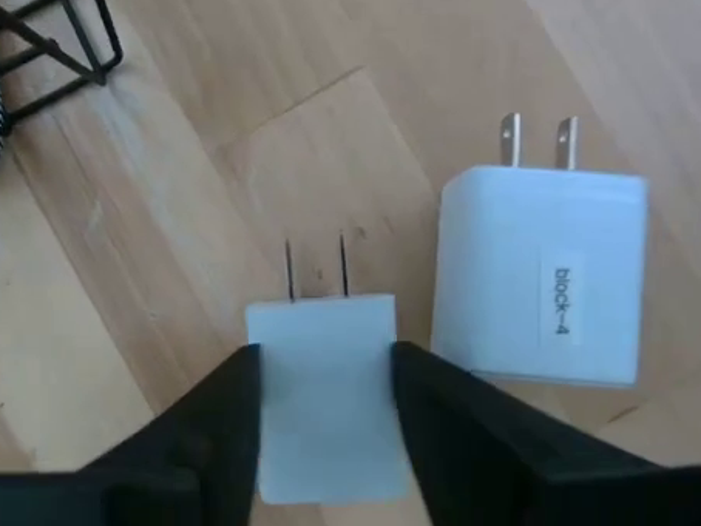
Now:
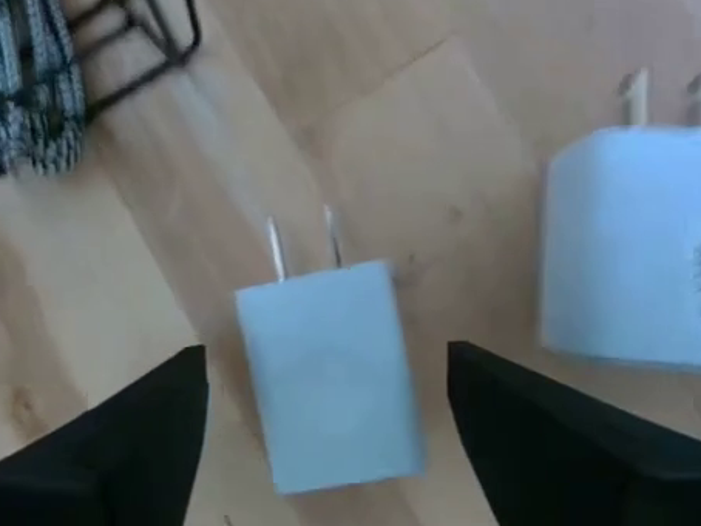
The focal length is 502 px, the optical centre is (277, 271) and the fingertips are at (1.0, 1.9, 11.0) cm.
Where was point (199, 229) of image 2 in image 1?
[118, 239]
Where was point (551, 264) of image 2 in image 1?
[442, 282]
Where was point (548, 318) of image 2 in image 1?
[440, 331]
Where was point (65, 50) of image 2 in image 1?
out of view
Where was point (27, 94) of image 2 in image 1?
out of view
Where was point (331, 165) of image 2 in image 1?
[246, 183]
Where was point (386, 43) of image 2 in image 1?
[299, 71]
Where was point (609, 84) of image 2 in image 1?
[494, 119]
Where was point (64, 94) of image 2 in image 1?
out of view
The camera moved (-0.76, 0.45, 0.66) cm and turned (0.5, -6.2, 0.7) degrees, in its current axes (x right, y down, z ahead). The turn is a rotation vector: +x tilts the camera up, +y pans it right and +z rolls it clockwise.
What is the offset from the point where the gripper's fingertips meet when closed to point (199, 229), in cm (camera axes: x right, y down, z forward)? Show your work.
In image 1: (118, 239)
Lens distortion: small
Without the rotation = (118, 239) rotated by (-0.5, 6.2, -0.7) degrees = (176, 246)
Disparity in x = 176 − 199 = -23 px
Pixels from centre = 176 − 277 = -101 px
Depth = (focal length × move right − pixels from centre × move ahead) / disparity = (502 × (-0.76) − (-101) × 0.66) / (-23) = (-381.52 − (-66.66)) / (-23) = -314.86 / (-23) = 13.7 cm
Right of the camera = (x − centre x) × depth / focal length = (199 − 277) × 13.7 / 502 = -2.1 cm
Down from the camera = (y − centre y) × depth / focal length = (229 − 271) × 13.7 / 502 = -1.1 cm
From the fingertips = (right, down, depth) − fingertips = (-2.1, -1.1, 13.7) − (1.0, 1.9, 11.0) = (-3.1, -3.0, 2.7) cm
If I closed now, would that point be between the fingertips? no
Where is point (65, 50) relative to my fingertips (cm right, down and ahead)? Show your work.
In image 1: out of view, so can't triangulate
Depth by eye ≈ 12.6 cm
Right of the camera = (x − centre x) × depth / focal length = (65 − 277) × 12.6 / 502 = -5.3 cm
Down from the camera = (y − centre y) × depth / focal length = (50 − 271) × 12.6 / 502 = -5.5 cm
From the fingertips = (right, down, depth) − fingertips = (-5.3, -5.5, 12.6) − (1.0, 1.9, 11.0) = (-6.3, -7.4, 1.6) cm
If I closed now, would that point be between the fingertips? no
